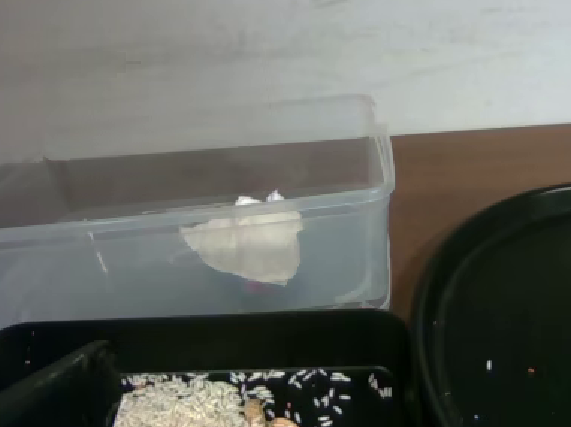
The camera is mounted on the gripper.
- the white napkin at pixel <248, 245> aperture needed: 63 mm
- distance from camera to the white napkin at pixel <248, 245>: 304 mm
